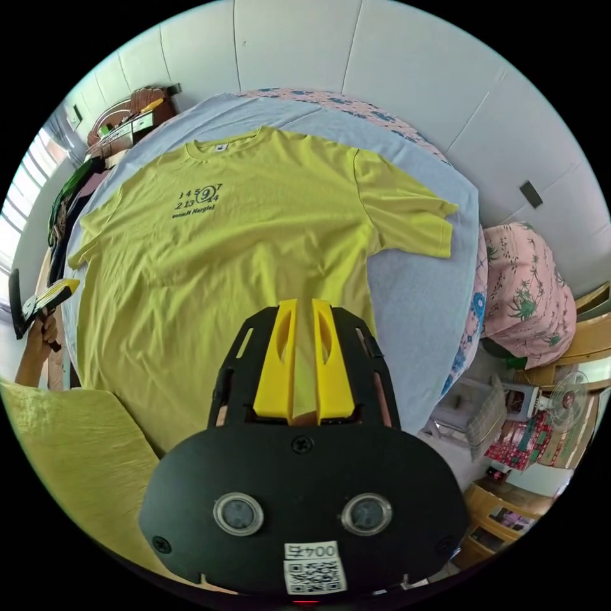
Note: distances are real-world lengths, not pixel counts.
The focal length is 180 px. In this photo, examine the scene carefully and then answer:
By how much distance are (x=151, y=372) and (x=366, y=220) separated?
434 millimetres

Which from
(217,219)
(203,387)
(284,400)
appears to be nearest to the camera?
(284,400)

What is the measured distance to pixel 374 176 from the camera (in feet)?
0.993

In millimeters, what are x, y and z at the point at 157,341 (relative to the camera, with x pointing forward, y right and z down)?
(218, -233, 48)

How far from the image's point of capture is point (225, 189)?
0.277 metres

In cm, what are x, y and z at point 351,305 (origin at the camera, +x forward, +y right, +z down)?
(24.3, 6.1, -0.6)

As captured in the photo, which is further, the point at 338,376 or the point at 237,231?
the point at 237,231

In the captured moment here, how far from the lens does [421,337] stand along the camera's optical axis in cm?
25.4

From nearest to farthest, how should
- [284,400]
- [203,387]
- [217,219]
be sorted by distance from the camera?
[284,400], [203,387], [217,219]

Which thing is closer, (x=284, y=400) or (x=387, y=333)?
(x=284, y=400)

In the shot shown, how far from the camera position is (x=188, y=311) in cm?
23.1

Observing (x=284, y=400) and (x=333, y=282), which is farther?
(x=333, y=282)

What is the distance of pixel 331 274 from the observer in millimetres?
253

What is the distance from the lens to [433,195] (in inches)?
12.48

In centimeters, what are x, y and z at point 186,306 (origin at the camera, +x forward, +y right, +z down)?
(23.2, -18.1, -0.6)

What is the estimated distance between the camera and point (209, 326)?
23.0 cm

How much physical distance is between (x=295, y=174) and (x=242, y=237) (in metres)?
0.175

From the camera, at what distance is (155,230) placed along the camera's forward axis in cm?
25.4

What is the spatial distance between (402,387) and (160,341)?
382mm

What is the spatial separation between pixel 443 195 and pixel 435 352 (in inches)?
16.07

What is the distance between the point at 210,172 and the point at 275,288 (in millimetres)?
322

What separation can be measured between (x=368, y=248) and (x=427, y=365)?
0.212 m

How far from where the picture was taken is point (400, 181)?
313mm
